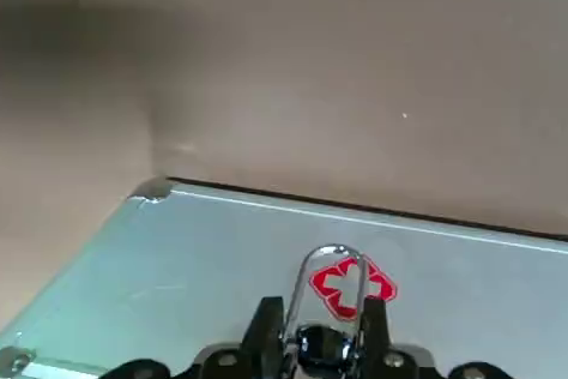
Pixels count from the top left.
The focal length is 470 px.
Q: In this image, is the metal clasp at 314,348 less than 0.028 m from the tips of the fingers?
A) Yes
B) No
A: A)
